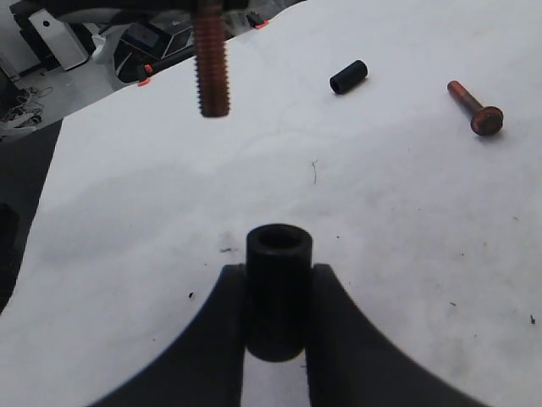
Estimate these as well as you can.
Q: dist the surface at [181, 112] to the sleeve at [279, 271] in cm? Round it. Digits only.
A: 41
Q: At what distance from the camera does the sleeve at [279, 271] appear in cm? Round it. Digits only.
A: 10
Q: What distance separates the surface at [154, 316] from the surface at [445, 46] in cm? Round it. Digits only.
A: 35
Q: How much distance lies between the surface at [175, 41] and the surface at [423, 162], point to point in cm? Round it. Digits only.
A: 171
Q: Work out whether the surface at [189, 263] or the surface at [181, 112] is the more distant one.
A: surface at [181, 112]
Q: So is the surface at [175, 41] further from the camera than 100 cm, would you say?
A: yes
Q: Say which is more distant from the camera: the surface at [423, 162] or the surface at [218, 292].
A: surface at [423, 162]
